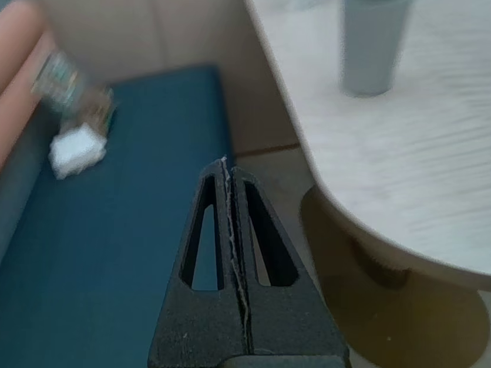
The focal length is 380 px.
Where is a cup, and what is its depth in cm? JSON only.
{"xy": [371, 39], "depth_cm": 42.7}
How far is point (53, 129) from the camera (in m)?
1.153
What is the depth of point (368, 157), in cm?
38.8
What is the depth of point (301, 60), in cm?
57.7
